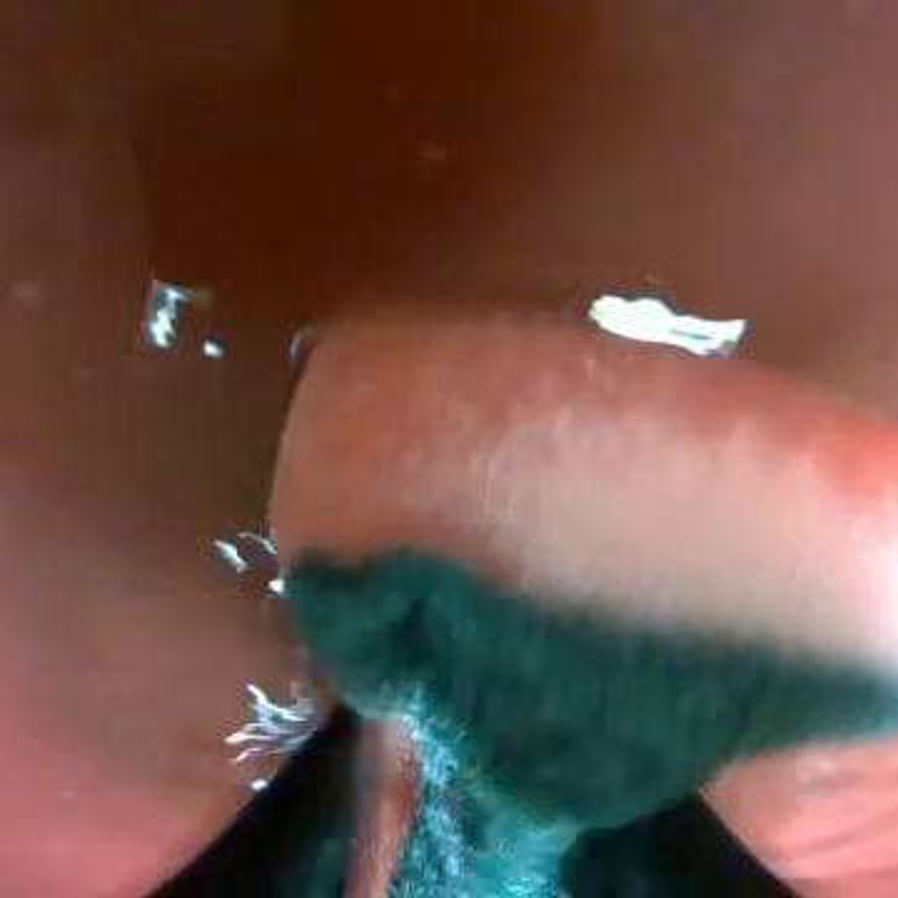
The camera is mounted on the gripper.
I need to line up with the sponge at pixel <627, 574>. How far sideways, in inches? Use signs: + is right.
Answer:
+0.5
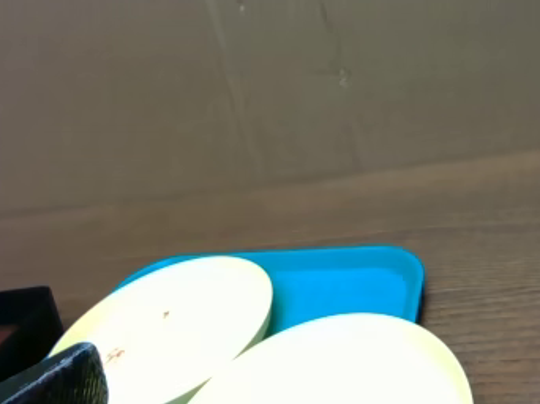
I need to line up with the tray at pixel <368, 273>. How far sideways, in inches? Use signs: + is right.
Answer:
+0.6
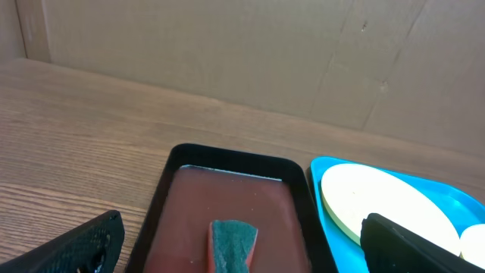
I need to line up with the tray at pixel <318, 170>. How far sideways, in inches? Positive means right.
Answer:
+5.1
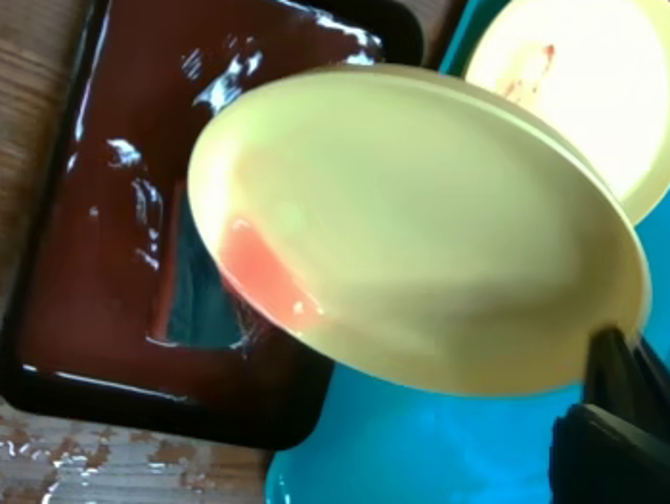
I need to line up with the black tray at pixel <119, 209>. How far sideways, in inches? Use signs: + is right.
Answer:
-3.1
